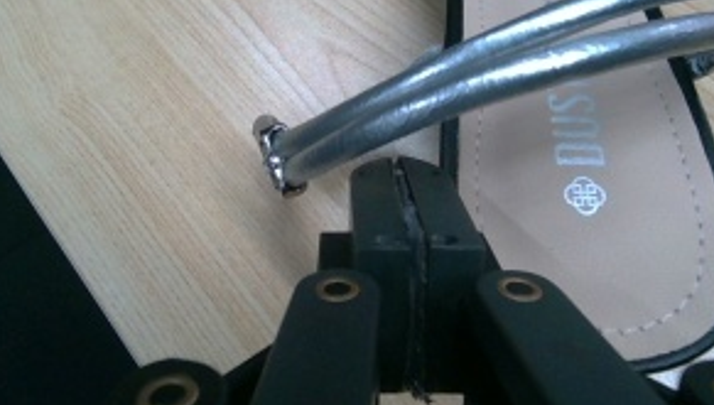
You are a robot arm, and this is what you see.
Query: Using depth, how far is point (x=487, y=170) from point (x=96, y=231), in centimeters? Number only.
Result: 11
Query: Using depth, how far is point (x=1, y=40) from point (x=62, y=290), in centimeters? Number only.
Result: 9
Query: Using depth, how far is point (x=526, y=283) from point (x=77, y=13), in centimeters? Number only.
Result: 18
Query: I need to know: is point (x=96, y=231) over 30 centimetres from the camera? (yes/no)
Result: No.
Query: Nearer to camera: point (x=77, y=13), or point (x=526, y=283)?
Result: point (x=526, y=283)
